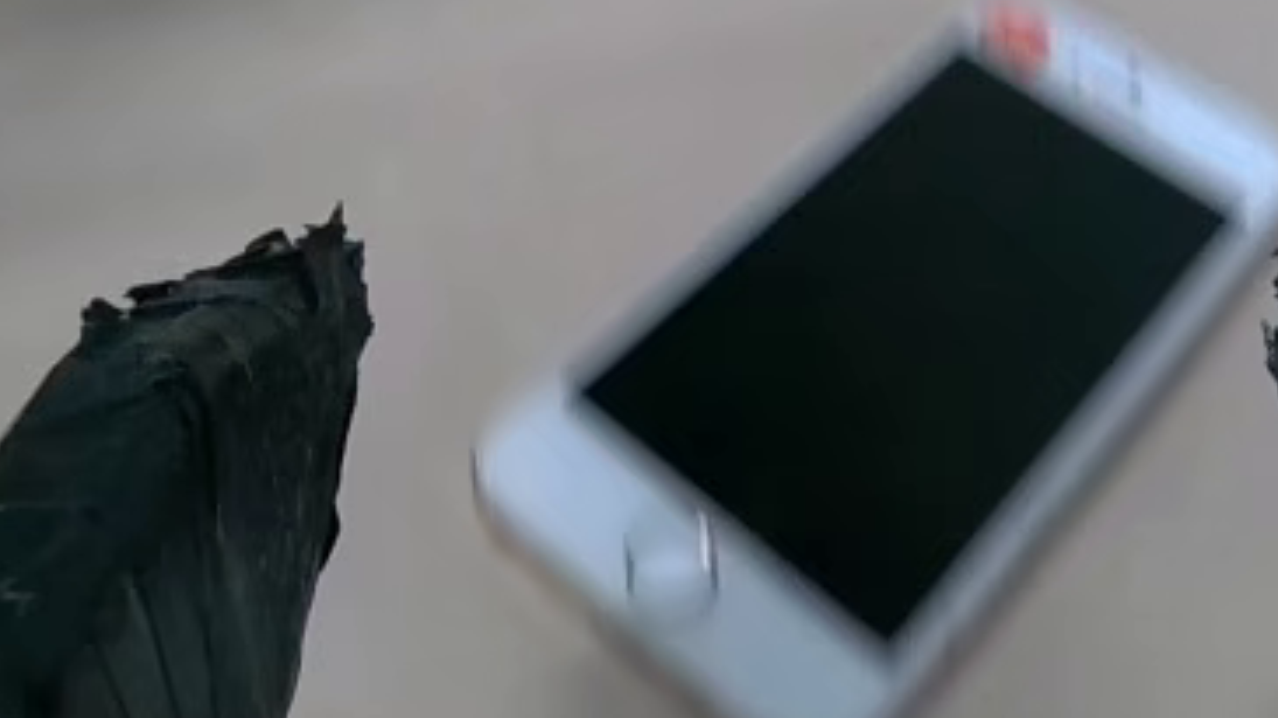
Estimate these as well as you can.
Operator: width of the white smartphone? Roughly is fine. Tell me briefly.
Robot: Somewhere near 5 cm.
